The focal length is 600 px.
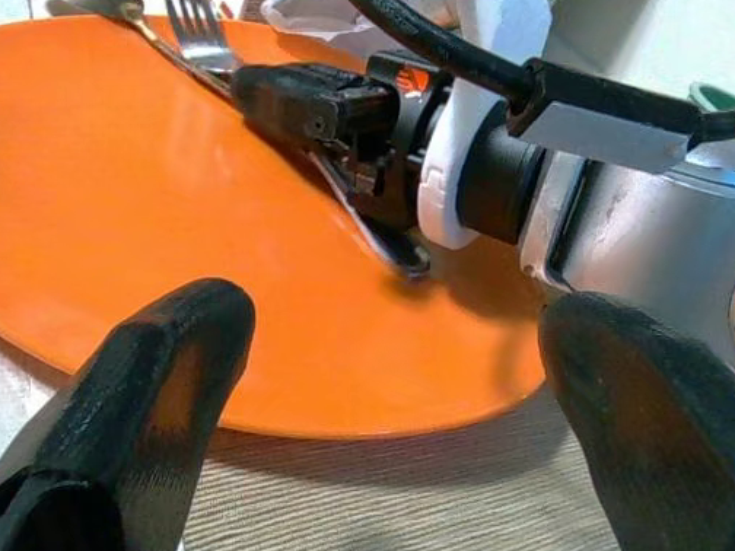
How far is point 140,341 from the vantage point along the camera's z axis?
0.07 meters

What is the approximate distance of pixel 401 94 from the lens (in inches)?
7.45

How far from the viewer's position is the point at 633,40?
42.2cm

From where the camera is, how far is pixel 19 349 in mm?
138

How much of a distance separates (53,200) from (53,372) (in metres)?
0.06

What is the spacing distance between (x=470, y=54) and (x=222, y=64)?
0.18 metres

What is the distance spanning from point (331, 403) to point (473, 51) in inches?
3.69

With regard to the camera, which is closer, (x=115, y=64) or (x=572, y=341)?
(x=572, y=341)

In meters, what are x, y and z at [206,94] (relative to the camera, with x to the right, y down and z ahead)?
(-0.070, -0.079, 0.248)

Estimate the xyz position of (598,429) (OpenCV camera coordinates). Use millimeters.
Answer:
(34, 23, 89)

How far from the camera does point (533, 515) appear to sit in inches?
6.76

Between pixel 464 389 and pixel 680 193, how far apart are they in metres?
0.08

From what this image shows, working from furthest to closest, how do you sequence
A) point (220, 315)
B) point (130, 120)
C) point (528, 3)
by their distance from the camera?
point (130, 120), point (528, 3), point (220, 315)

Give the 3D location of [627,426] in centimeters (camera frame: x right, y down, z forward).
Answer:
(3.5, 2.0, 8.1)

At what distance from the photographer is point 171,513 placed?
0.242 feet

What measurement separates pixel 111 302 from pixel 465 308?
0.390 ft

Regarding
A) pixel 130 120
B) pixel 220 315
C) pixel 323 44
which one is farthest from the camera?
pixel 323 44

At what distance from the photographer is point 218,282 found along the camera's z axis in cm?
10.2

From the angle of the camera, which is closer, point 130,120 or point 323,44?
point 130,120

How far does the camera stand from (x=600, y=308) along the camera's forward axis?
0.09 metres

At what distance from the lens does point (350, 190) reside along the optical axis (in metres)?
0.21

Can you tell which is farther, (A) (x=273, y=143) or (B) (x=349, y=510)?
(A) (x=273, y=143)
